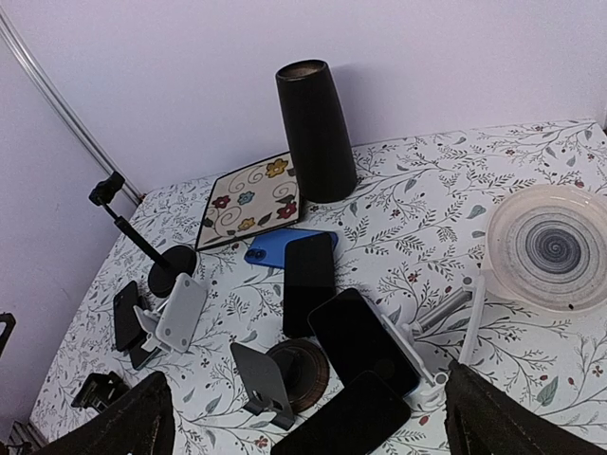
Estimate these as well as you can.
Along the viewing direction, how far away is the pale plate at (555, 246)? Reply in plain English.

The camera is separated from the pale plate at (555, 246) by 302 mm.

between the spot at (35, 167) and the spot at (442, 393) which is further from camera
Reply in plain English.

Measured from the camera, the farther of the spot at (35, 167) and the spot at (442, 393) is the spot at (35, 167).

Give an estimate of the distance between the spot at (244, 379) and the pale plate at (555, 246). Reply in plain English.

The actual distance between the spot at (244, 379) and the pale plate at (555, 246) is close to 393 mm.

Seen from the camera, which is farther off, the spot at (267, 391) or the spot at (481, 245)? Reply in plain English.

Between the spot at (267, 391) and the spot at (481, 245), the object deeper in the scene is the spot at (481, 245).

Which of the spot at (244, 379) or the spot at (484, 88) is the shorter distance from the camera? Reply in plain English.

Checking the spot at (244, 379) against the spot at (484, 88), the one with less depth is the spot at (244, 379).

